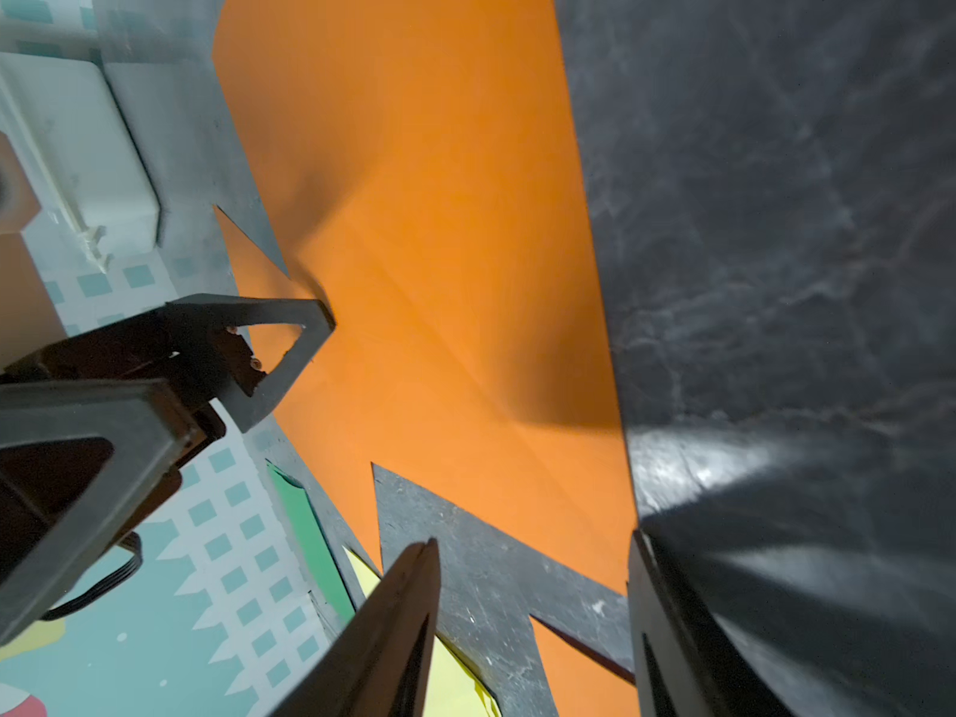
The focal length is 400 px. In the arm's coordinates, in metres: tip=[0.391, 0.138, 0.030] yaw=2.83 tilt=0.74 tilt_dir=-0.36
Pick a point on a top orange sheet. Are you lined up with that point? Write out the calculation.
Top orange sheet: pixel (403, 118)
Going straight down, the gripper lands at: (582, 521)
Gap right in the picture ≈ -0.058 m
Gap up in the picture ≈ 0.093 m
Picture right, in the arm's axes = (cos(yaw), sin(yaw)) = (cos(2.83), sin(2.83)) = (-0.952, 0.307)
Picture up, in the arm's axes = (-sin(yaw), cos(yaw)) = (-0.307, -0.952)
Move = gap right × picture right + gap up × picture up = -0.058 × (-0.952, 0.307) + 0.093 × (-0.307, -0.952) = (0.027, -0.106) m
New position = tip + move = (0.391, 0.138) + (0.027, -0.106) = (0.418, 0.032) m
Length of the move = √(0.027² + (-0.106)²) = 0.109 m
Lined up (within 0.02 m)? 0.109 ≥ 0.02, so no
